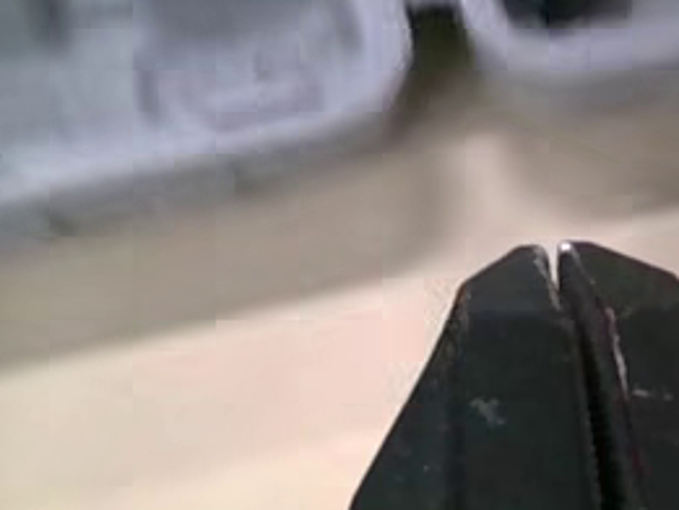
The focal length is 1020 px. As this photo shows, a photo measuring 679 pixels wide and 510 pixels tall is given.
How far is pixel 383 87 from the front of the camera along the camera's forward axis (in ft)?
0.44

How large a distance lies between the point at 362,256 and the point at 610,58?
0.04 meters

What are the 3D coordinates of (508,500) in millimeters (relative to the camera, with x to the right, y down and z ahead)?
(10, 15, 61)

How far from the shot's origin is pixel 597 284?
0.262 feet

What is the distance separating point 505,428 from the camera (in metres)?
0.07

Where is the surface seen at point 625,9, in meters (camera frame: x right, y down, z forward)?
(0.044, -0.038, 0.151)

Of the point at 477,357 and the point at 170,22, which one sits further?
the point at 170,22

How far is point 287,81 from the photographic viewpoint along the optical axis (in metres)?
0.14

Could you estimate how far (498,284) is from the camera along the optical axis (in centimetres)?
8.3

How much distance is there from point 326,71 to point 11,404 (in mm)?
61

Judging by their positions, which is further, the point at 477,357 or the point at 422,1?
the point at 422,1

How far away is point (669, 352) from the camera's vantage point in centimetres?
7.1

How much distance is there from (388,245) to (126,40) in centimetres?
4.9

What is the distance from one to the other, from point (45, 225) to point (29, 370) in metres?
0.02

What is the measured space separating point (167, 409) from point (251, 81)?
0.05 metres

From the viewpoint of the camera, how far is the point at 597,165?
144 mm

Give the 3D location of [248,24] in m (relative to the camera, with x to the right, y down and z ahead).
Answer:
(-0.013, -0.035, 0.153)

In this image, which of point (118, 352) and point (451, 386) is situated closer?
point (451, 386)

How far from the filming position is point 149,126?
5.80 inches

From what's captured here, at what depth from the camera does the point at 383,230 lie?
144 millimetres
